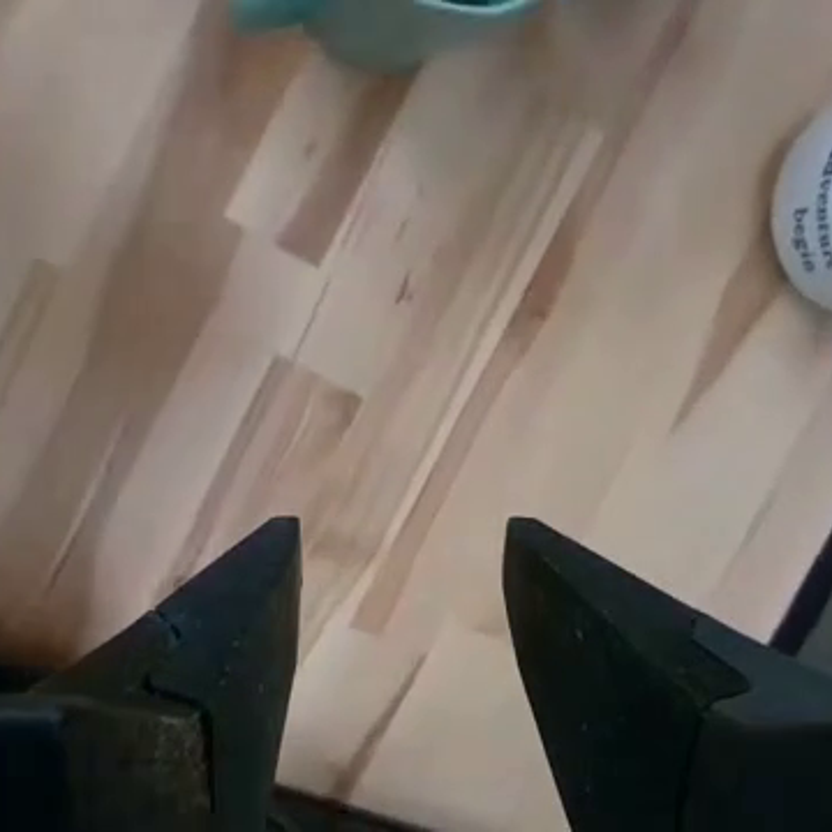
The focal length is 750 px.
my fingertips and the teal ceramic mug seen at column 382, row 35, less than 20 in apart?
Yes
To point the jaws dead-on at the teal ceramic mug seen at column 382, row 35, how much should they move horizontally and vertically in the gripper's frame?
0.1 in to the right and 3.6 in up
